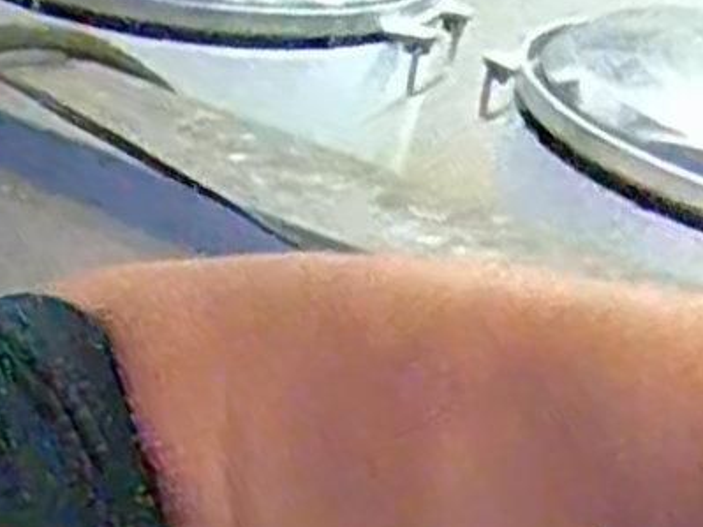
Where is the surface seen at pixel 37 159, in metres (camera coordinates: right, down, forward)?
(-0.184, -0.061, 0.828)

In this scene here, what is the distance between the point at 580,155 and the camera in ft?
3.29

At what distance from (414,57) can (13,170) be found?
1.470ft

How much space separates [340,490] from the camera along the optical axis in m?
0.29

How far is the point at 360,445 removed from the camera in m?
0.29

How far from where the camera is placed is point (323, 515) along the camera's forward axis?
0.30 meters

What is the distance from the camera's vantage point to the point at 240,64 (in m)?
1.13

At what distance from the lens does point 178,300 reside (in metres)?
0.32

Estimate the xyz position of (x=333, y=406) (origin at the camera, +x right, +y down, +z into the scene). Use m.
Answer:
(-0.004, 0.030, 0.287)

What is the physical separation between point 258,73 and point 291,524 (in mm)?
866

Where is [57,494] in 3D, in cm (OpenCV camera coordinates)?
(-6.5, 5.1, 30.6)

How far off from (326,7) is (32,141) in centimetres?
40.5

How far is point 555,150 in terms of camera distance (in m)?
1.03

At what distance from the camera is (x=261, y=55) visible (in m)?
1.12

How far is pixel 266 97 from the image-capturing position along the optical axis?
117.7cm
